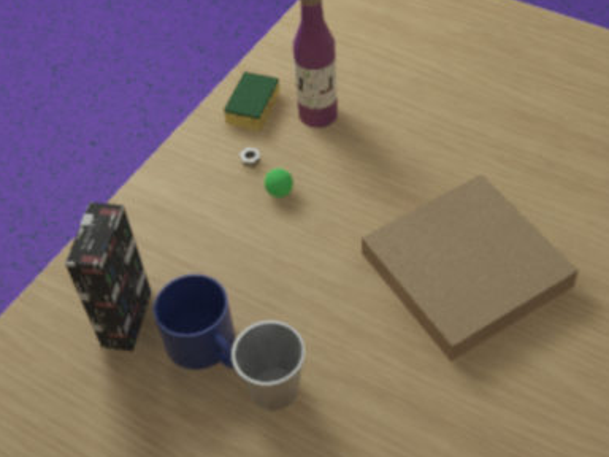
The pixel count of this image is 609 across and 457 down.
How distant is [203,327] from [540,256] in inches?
16.89

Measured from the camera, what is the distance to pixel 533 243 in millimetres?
1144

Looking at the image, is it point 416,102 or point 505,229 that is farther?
point 416,102

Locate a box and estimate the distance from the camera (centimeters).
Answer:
(110, 275), 101.5 centimeters

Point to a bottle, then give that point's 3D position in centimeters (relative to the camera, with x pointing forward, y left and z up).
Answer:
(314, 62), at (123.8, -1.4, 22.8)

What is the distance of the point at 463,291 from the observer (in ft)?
3.63

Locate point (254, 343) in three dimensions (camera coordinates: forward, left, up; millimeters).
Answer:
(1053, 57, -132)

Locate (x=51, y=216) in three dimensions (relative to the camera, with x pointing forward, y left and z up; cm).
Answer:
(219.9, 60.5, 2.9)

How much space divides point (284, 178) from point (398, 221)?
170 millimetres

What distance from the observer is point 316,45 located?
4.008ft

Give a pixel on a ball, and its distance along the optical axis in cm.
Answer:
(278, 183), 123.0 cm

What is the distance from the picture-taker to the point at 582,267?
45.70 inches

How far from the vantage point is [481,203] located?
118.8cm

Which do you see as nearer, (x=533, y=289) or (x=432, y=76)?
(x=533, y=289)

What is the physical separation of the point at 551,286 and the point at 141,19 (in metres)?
1.85

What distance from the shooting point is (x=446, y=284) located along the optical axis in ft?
3.65

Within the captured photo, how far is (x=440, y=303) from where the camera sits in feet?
3.60

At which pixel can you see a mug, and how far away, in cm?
[194, 314], 114.6 cm

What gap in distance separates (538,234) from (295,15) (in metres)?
0.60

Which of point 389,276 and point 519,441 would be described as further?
point 389,276

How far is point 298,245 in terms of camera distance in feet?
3.96
